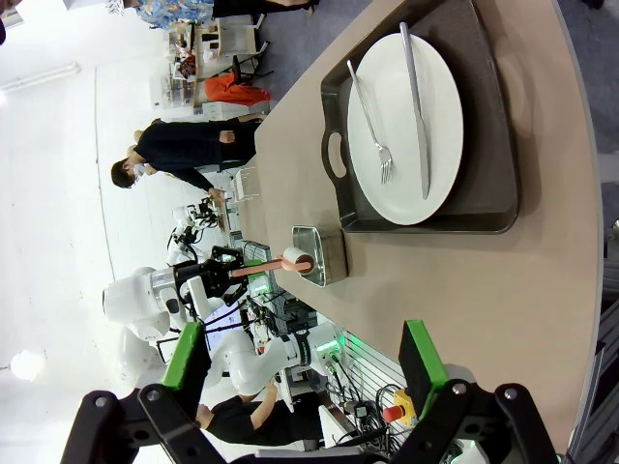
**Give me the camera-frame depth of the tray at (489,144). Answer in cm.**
33.0 cm

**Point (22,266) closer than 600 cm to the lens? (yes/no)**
yes

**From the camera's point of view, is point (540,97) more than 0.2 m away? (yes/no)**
yes

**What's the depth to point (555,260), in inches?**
10.9 in

